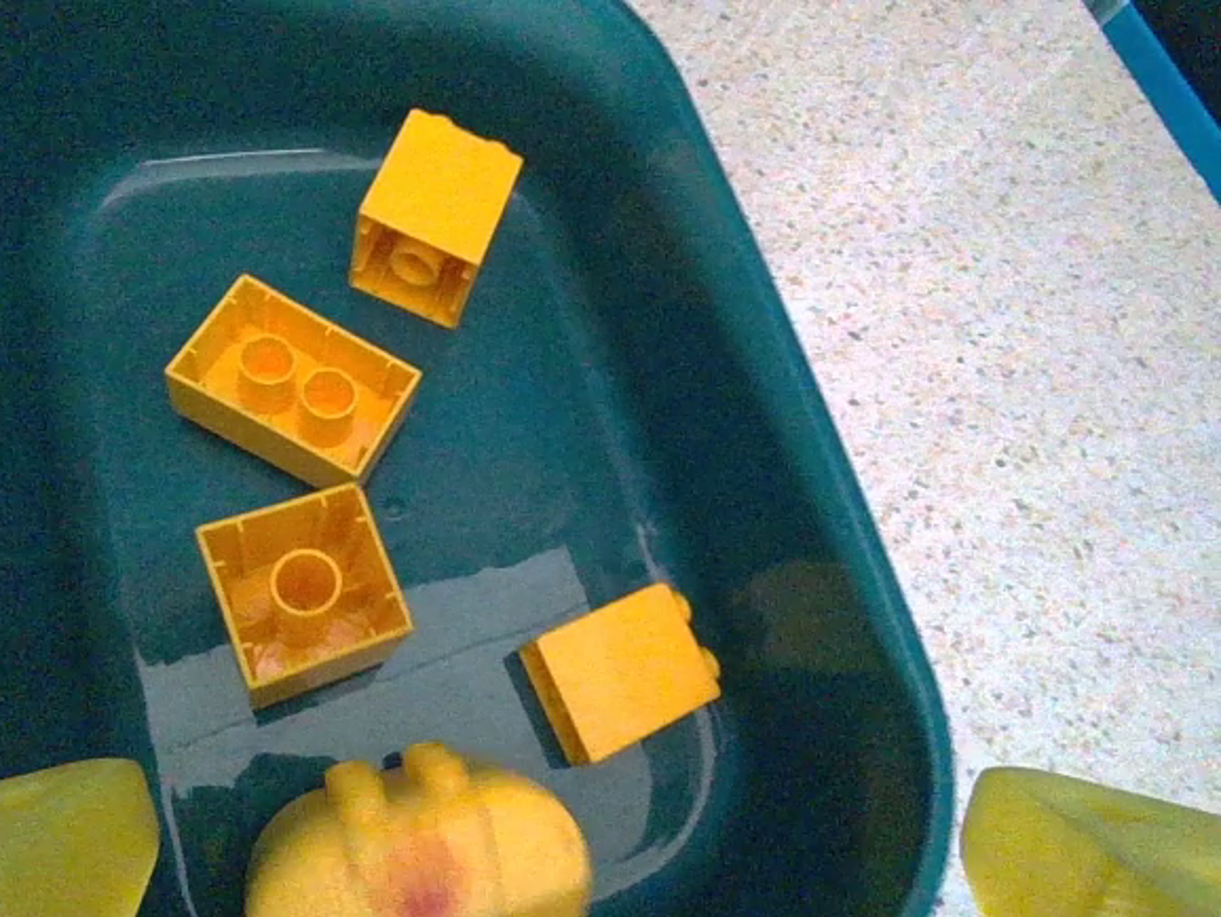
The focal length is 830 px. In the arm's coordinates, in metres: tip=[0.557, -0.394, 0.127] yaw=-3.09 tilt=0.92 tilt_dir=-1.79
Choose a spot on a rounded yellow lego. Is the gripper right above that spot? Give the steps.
Rounded yellow lego: pixel (421, 888)
Going straight down, the gripper lands at: (435, 824)
Gap right in the image ≈ -0.002 m
Gap up in the image ≈ -0.011 m
Image right, in the arm's axes = (cos(yaw), sin(yaw)) = (cos(-3.09), sin(-3.09)) = (-0.999, -0.052)
Image up, in the arm's axes = (-sin(yaw), cos(yaw)) = (0.052, -0.999)
Move = gap right × image right + gap up × image up = -0.002 × (-0.999, -0.052) + (-0.011) × (0.052, -0.999) = (0.001, 0.011) m
Target = tip + move = (0.557, -0.394) + (0.001, 0.011) = (0.558, -0.383) m
Length of the move = √(0.001² + 0.011²) = 0.011 m
Lined up (within 0.02 m)? 0.011 < 0.02, so yes
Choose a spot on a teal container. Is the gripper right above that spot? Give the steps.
Teal container: pixel (862, 634)
Going straight down, the gripper lands at: (435, 824)
Gap right in the image ≈ 0.082 m
Gap up in the image ≈ 0.038 m
Image right, in the arm's axes = (cos(yaw), sin(yaw)) = (cos(-3.09), sin(-3.09)) = (-0.999, -0.052)
Image up, in the arm's axes = (-sin(yaw), cos(yaw)) = (0.052, -0.999)
Move = gap right × image right + gap up × image up = 0.082 × (-0.999, -0.052) + 0.038 × (0.052, -0.999) = (-0.080, -0.042) m
Target = tip + move = (0.557, -0.394) + (-0.080, -0.042) = (0.477, -0.436) m
Length of the move = √((-0.080)² + (-0.042)²) = 0.090 m
Lined up (within 0.02 m)? 0.090 ≥ 0.02, so no
